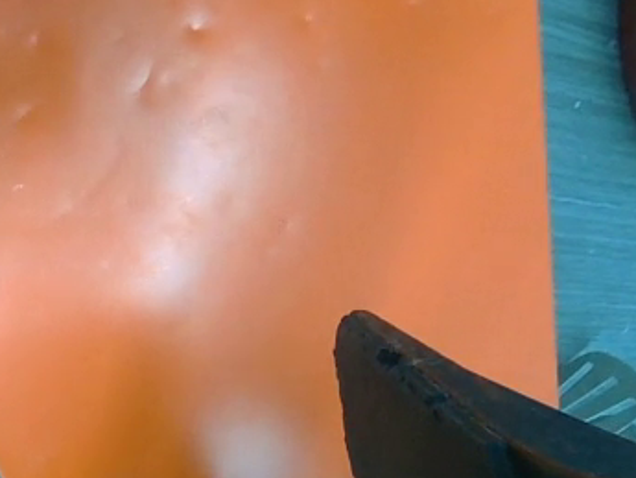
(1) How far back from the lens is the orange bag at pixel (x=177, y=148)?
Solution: That's 0.208 m.
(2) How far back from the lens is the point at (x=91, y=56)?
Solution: That's 0.186 m.
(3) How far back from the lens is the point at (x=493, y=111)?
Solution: That's 0.257 m.
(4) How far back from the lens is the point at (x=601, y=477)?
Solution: That's 0.074 m.
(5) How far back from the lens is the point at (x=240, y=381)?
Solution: That's 0.251 m.
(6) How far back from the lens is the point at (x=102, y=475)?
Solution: That's 0.239 m.
